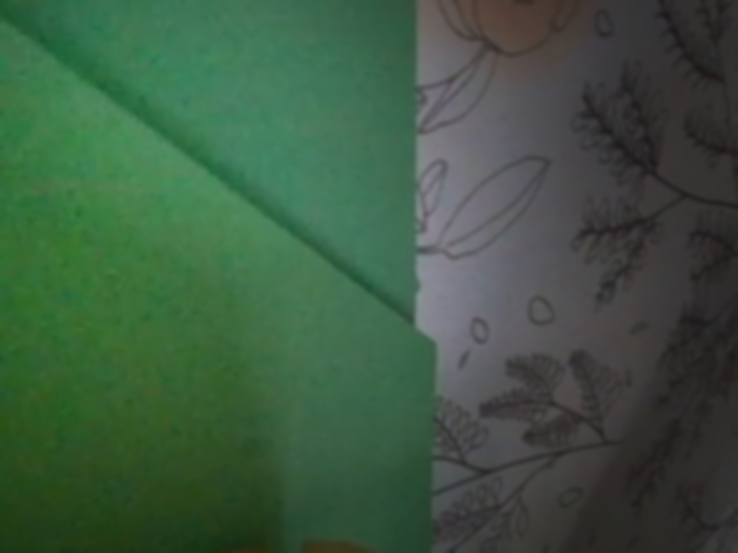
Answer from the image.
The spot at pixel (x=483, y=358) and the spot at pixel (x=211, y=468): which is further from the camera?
the spot at pixel (x=483, y=358)
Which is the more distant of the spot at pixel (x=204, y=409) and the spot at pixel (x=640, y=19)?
the spot at pixel (x=640, y=19)
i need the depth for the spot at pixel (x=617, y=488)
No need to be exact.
166 millimetres
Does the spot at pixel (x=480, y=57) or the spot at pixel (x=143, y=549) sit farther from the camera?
the spot at pixel (x=480, y=57)
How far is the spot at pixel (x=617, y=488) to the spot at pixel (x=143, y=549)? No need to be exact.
104 millimetres
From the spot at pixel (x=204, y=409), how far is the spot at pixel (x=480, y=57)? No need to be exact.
50 millimetres
